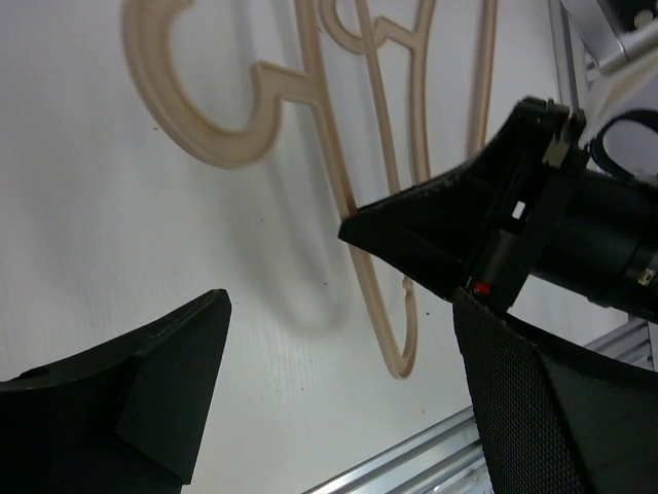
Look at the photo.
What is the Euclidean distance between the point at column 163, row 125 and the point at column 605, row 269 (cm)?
I'd say 30.5 cm.

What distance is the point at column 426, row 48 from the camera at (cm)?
That's 44.5 cm.

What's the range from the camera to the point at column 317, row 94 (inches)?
Somewhere near 14.9 in.

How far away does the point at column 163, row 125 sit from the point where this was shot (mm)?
About 311 mm.

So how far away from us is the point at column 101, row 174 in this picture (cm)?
About 29.0 cm.

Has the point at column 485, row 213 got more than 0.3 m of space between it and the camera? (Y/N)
N.

